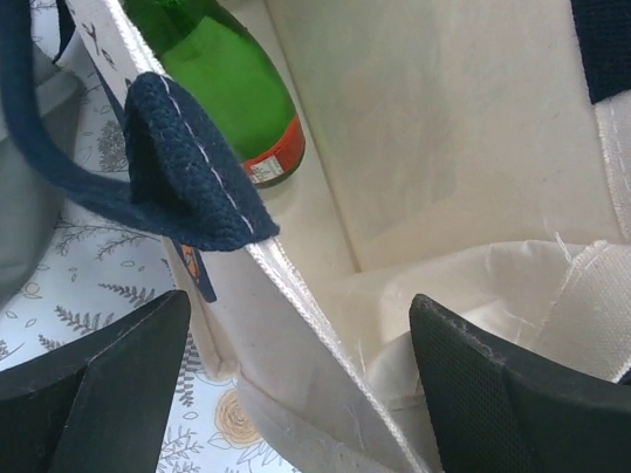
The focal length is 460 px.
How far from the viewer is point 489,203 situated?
22.6 cm

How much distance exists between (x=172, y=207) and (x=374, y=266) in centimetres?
25.3

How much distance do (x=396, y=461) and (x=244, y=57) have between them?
0.227 m

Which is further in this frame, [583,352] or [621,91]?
[621,91]

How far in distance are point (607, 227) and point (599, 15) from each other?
0.251ft

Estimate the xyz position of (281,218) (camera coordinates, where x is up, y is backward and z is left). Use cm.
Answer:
(1.3, -34.6, 2.6)

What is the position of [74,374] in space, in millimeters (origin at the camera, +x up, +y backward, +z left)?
(-24, -79, 43)

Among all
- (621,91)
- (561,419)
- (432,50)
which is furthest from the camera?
(432,50)

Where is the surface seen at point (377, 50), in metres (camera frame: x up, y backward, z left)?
(0.112, -0.280, -0.037)

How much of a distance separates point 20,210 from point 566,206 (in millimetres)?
286

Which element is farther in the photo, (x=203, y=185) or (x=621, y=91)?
(x=621, y=91)

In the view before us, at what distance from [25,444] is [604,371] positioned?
0.124 meters

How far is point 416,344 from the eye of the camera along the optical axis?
13.7 centimetres

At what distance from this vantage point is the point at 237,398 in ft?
1.005

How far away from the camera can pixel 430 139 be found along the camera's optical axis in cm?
25.7

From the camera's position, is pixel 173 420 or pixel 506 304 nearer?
pixel 506 304

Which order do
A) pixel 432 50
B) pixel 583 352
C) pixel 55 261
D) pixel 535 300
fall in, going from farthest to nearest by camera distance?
pixel 55 261
pixel 432 50
pixel 535 300
pixel 583 352

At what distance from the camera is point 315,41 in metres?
0.337

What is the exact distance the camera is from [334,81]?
0.329 meters

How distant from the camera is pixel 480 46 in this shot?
0.706 feet

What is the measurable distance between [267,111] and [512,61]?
5.28 inches

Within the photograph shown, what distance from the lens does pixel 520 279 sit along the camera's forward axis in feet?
0.497

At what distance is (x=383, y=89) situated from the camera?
284mm
